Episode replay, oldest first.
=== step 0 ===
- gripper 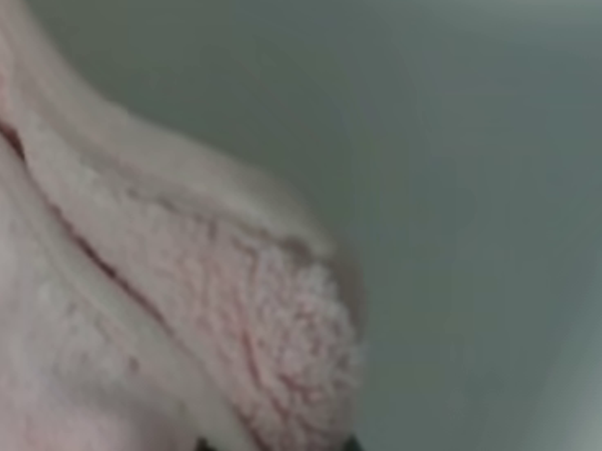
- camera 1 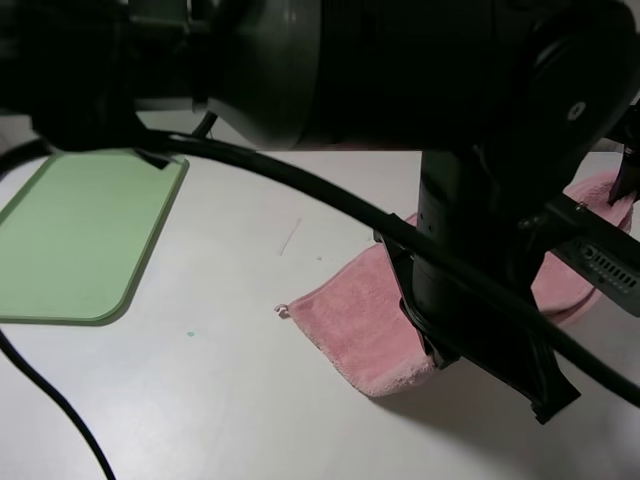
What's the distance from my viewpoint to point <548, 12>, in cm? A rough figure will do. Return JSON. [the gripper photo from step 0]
{"answer_cm": 29}
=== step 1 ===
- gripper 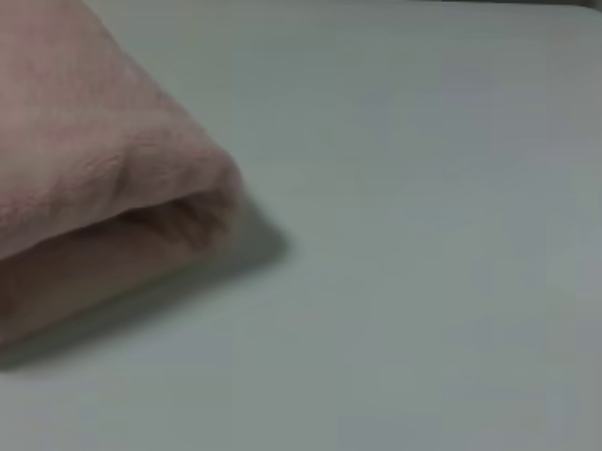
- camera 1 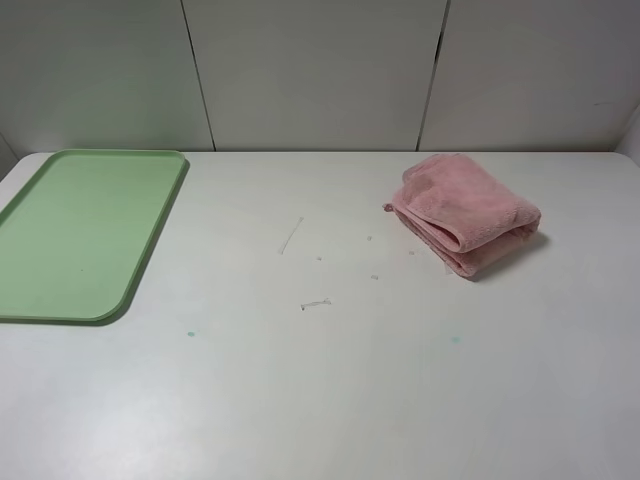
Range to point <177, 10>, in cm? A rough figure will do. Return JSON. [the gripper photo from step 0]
{"answer_cm": 28}
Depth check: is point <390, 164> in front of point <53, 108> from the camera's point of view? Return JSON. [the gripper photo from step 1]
{"answer": false}
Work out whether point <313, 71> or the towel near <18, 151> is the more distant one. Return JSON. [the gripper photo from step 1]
{"answer": "point <313, 71>"}
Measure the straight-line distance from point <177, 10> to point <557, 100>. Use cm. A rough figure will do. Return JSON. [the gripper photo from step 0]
{"answer_cm": 11}
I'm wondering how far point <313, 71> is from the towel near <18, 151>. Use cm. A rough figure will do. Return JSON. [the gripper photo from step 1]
{"answer_cm": 24}
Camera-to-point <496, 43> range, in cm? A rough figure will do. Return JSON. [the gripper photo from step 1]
{"answer_cm": 68}
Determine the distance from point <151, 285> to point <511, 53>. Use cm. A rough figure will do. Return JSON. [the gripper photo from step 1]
{"answer_cm": 32}
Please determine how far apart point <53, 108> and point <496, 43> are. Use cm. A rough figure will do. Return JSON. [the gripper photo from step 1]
{"answer_cm": 34}
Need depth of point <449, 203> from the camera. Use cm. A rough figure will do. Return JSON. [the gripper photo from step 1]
{"answer_cm": 56}
